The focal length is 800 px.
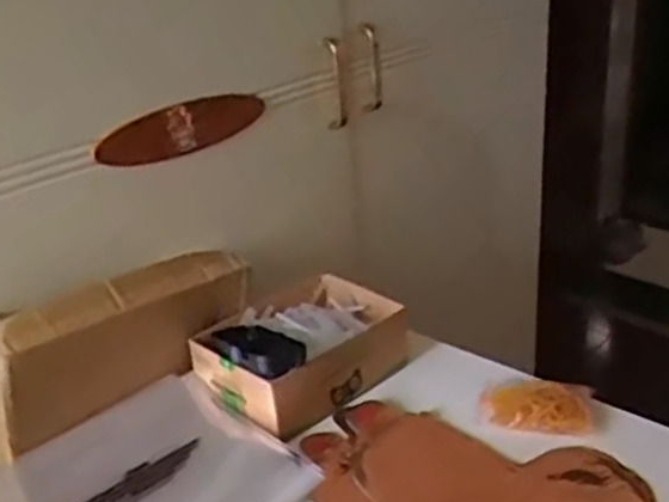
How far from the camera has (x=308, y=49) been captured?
891mm

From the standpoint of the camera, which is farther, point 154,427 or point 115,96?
point 115,96

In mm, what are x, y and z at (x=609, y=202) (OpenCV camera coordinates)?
(933, -165, 2630)

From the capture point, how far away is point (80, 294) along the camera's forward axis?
2.344ft

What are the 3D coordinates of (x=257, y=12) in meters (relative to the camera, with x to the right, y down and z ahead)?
(-0.082, -0.259, 0.889)

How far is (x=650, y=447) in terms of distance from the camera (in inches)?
28.21

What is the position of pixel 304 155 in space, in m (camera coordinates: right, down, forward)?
(-0.034, -0.111, 0.947)

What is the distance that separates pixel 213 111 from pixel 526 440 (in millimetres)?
432

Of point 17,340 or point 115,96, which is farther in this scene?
point 115,96

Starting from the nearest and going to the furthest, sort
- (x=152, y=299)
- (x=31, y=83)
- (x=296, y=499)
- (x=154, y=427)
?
1. (x=296, y=499)
2. (x=152, y=299)
3. (x=154, y=427)
4. (x=31, y=83)

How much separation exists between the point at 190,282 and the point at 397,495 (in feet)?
0.902

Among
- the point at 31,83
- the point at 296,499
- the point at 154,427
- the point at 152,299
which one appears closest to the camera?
the point at 296,499

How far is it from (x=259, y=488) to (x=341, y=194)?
0.407 metres

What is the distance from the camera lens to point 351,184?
0.978 metres

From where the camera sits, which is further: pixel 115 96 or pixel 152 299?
pixel 115 96

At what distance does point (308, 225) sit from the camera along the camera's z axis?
0.978m

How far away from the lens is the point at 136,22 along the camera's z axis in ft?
2.997

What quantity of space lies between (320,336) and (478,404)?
170 mm

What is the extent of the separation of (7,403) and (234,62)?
0.436 meters

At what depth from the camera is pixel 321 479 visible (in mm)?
674

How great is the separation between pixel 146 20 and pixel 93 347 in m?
0.387

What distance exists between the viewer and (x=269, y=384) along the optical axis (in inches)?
28.39

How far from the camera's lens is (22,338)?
672 millimetres
